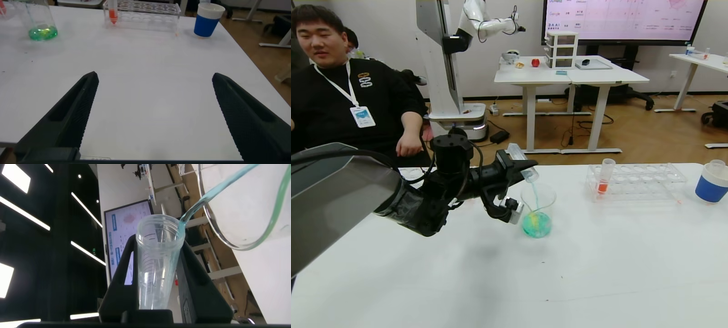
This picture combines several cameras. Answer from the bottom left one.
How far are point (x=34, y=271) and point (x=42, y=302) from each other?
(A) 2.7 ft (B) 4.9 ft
A
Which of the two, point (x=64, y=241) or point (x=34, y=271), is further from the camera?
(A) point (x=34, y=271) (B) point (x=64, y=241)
B
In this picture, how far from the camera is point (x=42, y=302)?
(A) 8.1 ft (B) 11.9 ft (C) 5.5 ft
B
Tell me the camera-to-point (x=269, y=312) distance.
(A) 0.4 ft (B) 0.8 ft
B
